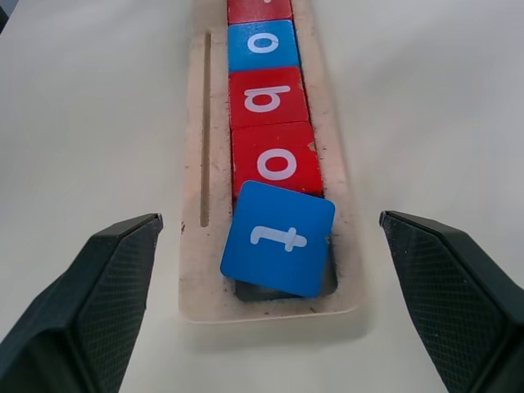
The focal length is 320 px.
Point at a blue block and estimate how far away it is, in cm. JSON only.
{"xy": [277, 245], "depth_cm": 10.0}
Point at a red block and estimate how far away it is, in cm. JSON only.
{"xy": [266, 97], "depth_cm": 13.5}
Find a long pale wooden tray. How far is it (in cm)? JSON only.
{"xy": [208, 300], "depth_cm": 10.8}
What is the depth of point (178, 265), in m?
0.121
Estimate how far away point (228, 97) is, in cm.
15.0
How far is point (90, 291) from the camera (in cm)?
6.0
